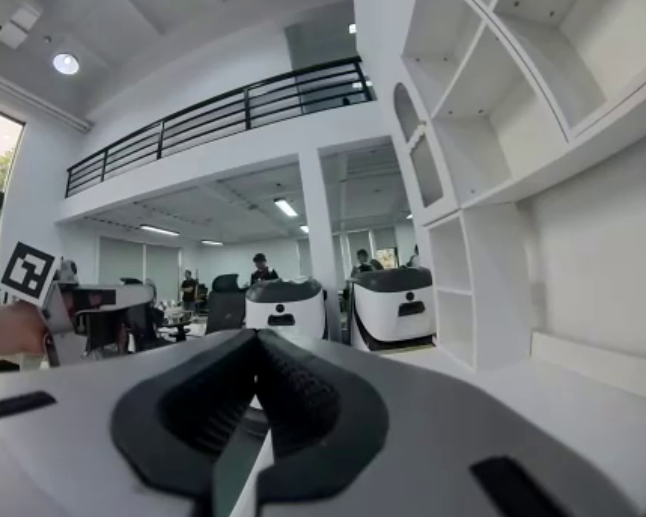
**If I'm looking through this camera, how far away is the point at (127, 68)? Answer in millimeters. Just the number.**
2374

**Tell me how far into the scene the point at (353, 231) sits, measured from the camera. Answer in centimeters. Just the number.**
559.7

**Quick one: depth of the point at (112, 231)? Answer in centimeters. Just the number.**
381.2

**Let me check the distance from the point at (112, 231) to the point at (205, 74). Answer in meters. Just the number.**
4.233

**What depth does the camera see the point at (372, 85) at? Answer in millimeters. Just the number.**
2051

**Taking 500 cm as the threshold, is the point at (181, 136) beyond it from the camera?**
no

